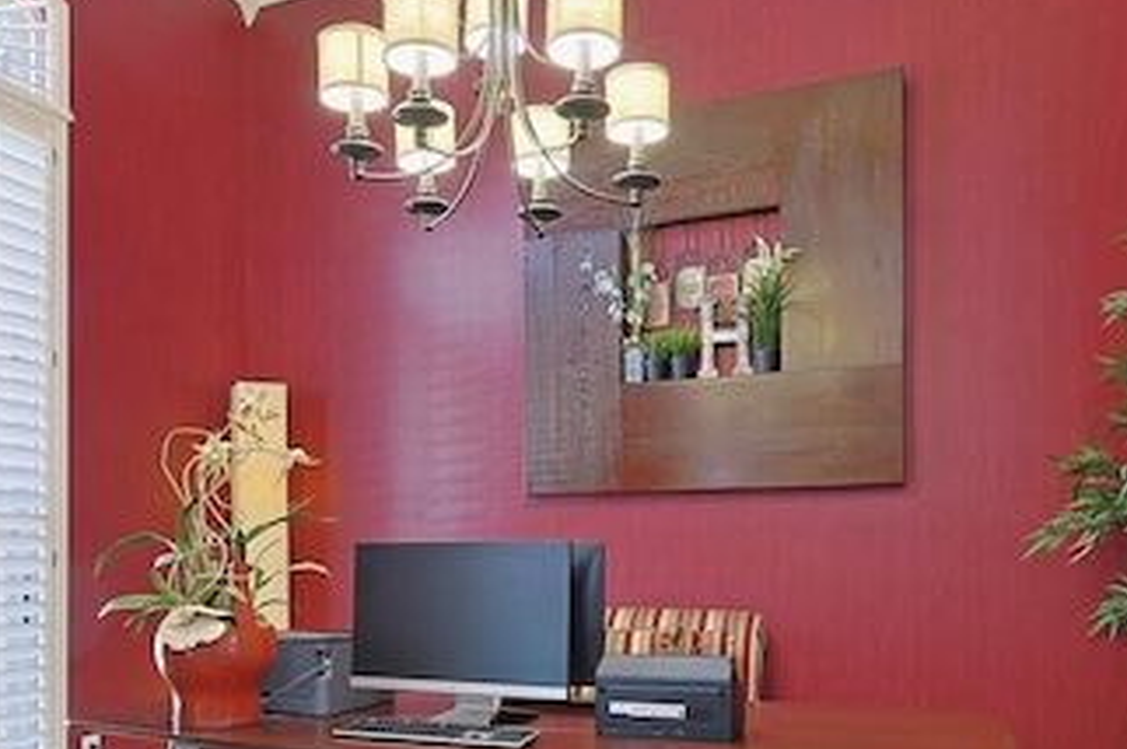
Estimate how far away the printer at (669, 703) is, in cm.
203.1
